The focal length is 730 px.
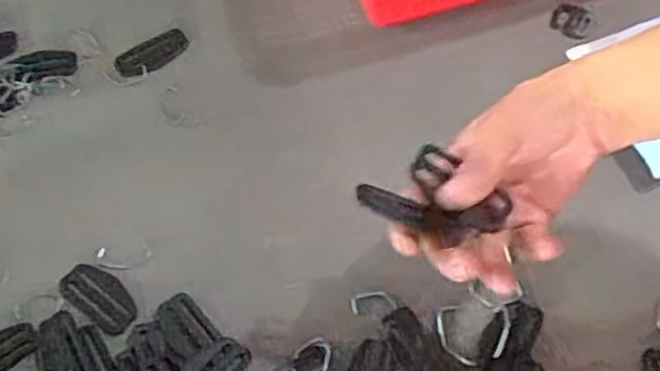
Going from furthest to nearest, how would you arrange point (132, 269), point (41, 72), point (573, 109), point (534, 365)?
1. point (41, 72)
2. point (132, 269)
3. point (534, 365)
4. point (573, 109)

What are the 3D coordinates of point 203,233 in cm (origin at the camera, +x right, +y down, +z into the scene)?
(-8.8, 3.3, 50.9)

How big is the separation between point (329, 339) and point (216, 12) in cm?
29.7

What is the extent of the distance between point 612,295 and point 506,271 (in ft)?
0.483

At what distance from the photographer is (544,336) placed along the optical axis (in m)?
0.452

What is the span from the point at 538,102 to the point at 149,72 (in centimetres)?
32.3

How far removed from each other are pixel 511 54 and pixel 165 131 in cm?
27.4

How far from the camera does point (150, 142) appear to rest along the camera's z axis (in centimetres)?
54.8

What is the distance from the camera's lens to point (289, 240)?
505 millimetres

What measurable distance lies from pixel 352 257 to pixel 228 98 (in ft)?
0.542

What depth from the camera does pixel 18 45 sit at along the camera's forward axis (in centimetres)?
60.2

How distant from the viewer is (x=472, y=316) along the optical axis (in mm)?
462

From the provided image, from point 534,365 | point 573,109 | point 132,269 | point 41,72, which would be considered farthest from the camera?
point 41,72

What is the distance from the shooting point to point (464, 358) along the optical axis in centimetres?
45.1

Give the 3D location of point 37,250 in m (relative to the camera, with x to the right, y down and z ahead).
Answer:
(-0.205, 0.046, 0.511)

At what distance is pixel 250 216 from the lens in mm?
515

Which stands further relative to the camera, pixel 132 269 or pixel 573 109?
pixel 132 269

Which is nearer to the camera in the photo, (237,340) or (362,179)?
(237,340)

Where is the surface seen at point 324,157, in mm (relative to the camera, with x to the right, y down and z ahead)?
(-4, -20, 536)

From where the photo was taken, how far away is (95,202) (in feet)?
1.716

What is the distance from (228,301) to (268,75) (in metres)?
0.190

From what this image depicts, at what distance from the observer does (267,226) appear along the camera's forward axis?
1.674ft
